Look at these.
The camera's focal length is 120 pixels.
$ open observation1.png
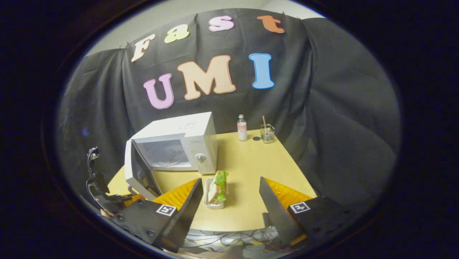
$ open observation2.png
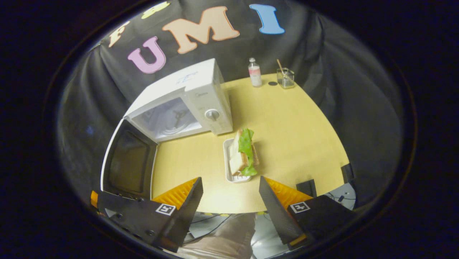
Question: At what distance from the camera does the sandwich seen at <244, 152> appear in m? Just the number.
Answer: 0.268

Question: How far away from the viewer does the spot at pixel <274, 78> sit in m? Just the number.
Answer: 0.615

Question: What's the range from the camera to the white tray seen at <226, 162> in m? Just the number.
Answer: 0.351

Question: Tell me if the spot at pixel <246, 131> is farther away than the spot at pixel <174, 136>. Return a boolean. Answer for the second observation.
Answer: false

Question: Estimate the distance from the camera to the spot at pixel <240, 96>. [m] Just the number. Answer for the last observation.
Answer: 0.579

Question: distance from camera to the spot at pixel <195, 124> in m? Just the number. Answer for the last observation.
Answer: 0.478

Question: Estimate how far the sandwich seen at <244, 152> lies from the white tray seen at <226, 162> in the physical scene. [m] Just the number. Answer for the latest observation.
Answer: 0.105

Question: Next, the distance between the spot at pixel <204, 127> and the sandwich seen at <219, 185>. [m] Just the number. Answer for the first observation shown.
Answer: 0.260

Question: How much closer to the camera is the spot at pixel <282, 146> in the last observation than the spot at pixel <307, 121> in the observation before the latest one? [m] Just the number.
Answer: 0.472

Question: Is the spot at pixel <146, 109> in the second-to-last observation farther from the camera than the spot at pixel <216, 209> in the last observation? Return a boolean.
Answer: true

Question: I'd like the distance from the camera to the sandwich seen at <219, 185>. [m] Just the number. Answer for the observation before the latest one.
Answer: 0.333

